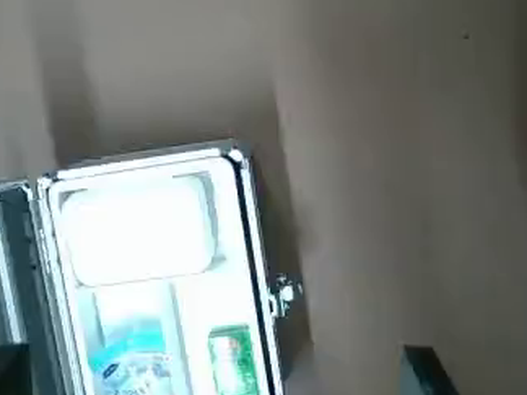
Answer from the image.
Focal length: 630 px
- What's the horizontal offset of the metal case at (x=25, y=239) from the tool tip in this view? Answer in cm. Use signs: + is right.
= -17.1
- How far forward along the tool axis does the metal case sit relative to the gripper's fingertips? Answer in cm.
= 31.7
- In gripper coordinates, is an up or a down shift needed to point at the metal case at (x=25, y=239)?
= down
